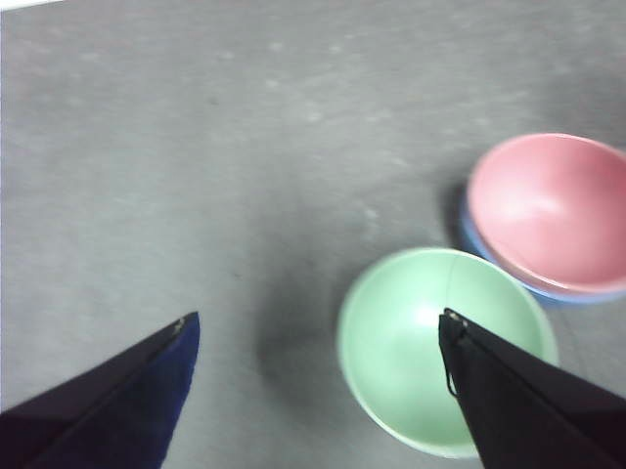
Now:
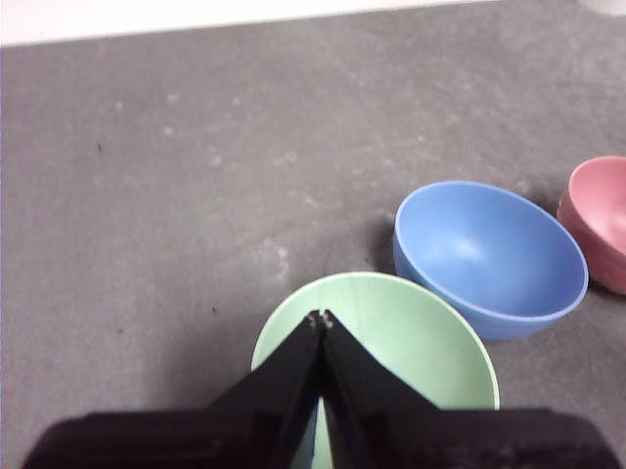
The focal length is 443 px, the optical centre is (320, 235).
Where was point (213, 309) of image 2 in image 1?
[310, 263]
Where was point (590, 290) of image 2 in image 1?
out of view
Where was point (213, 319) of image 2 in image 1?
[310, 271]
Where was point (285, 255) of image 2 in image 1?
[373, 216]
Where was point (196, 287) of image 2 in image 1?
[296, 242]
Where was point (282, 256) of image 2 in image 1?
[370, 217]
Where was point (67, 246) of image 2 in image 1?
[192, 198]
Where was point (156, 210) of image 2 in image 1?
[262, 167]
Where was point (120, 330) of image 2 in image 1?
[238, 275]
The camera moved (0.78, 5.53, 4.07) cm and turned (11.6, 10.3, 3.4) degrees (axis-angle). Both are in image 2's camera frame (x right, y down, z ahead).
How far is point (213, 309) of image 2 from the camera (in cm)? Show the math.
Same point in image 1: (310, 263)
Lens distortion: small
Corrected for the turn = (310, 263) rotated by (-11.6, -10.3, -3.4) degrees = (232, 360)
Disparity in y = 360 - 309 = 51 px
Pixels from centre = 360 - 235 = 125 px
Depth = (focal length · move down - pixels from centre · move ahead) / disparity = (443 · 5.53 - 125 · 4.07) / 51 = (2449.79 - 508.75) / 51 = 1941.04 / 51 = 38.1 cm
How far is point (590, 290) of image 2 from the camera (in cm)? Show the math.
Same point in image 1: out of view, so can't triangulate
Depth by eye ≈ 41.5 cm
